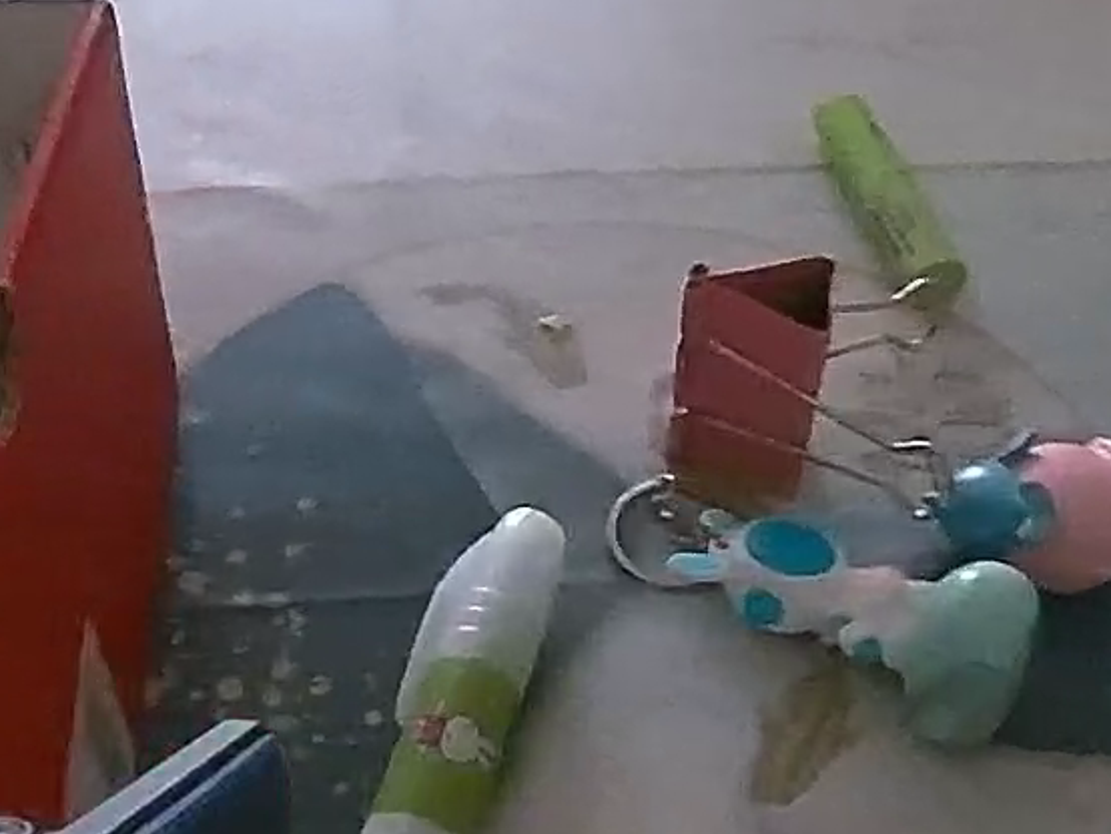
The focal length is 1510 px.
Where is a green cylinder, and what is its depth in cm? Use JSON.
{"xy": [887, 185], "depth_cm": 41.3}
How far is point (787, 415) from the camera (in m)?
0.33
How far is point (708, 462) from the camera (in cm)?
34.3
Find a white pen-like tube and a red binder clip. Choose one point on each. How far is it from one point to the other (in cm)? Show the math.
White pen-like tube: pixel (432, 748), depth ~ 26.3 cm
Red binder clip: pixel (753, 373), depth ~ 32.4 cm
Difference across the image ~ 8.9 cm
Depth difference = 32.4 - 26.3 = 6.1 cm
Distance = sqrt(difference across the image**2 + depth difference**2) = sqrt(8.9**2 + 6.1**2) = 10.8 cm
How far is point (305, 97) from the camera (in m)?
0.44
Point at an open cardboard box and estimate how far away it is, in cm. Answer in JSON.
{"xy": [35, 407], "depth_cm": 21.2}
